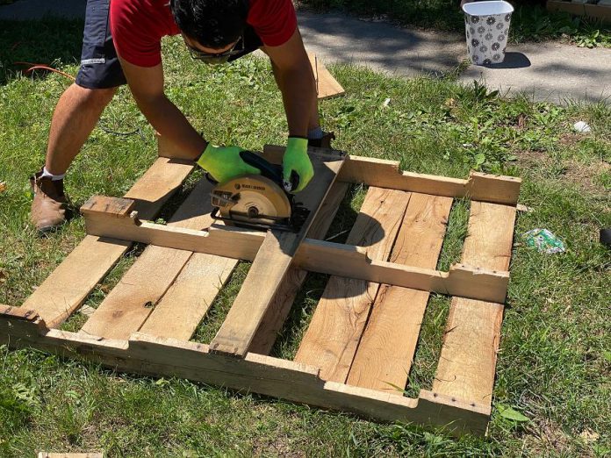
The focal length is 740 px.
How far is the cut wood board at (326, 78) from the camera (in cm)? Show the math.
Opposite edges: (311, 52), (322, 99)
True span ≈ 33.8 cm
Span in pixels = √((322 − 311)² + (99 − 52)²) = 48 px
Distance = focal length × true span ÷ span in pixels = 740 × 33.8 ÷ 48 = 521.1 cm
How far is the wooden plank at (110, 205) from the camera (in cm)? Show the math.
Opposite edges: (82, 206), (133, 207)
True span ≈ 25.1 cm
Span in pixels = √((133 − 82)² + (207 − 206)²) = 51 px
Distance = focal length × true span ÷ span in pixels = 740 × 25.1 ÷ 51 = 364.2 cm
